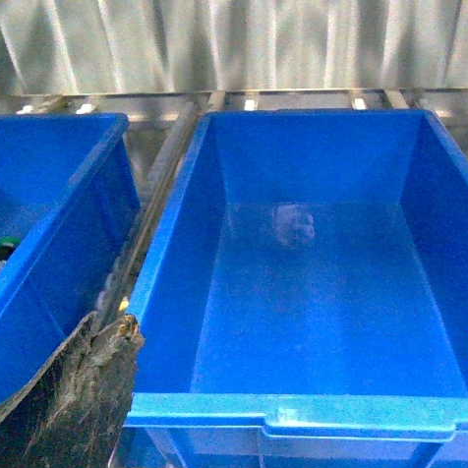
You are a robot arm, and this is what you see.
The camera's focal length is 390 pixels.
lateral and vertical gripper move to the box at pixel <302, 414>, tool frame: 0.4 inches to the right, 5.6 inches down
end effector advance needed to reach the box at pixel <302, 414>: 3.1 inches
